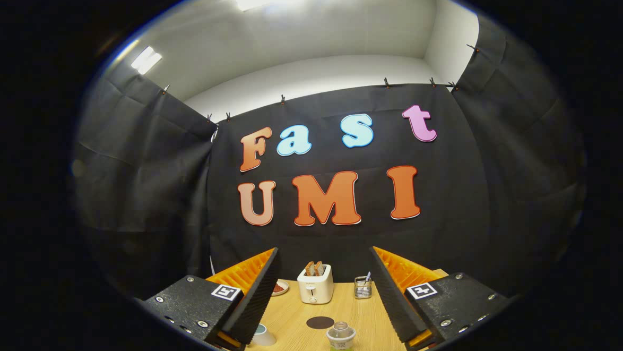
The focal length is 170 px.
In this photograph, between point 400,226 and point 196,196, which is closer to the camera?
point 400,226

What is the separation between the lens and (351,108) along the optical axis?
39.55 inches

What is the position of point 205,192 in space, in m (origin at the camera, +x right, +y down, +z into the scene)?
(-0.821, 0.144, 1.155)

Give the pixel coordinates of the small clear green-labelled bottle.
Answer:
[340,340]

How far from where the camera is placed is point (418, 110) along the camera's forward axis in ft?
2.79

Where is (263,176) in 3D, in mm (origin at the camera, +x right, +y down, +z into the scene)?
(-299, 3, 1054)

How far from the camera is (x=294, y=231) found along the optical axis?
0.88 m

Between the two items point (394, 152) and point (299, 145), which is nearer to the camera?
point (394, 152)

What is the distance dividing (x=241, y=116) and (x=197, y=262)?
1396 millimetres

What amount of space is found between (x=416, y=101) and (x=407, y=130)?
0.966ft

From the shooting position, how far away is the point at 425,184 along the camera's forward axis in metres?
0.73

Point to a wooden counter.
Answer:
(295, 325)

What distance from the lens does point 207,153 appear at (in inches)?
50.82

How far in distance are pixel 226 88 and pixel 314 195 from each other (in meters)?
2.65

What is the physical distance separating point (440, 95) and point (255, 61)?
2470 millimetres

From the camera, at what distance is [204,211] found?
3.579 ft

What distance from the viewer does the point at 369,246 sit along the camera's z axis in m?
0.74

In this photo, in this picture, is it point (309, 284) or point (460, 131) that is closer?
point (309, 284)

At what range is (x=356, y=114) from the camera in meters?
0.97
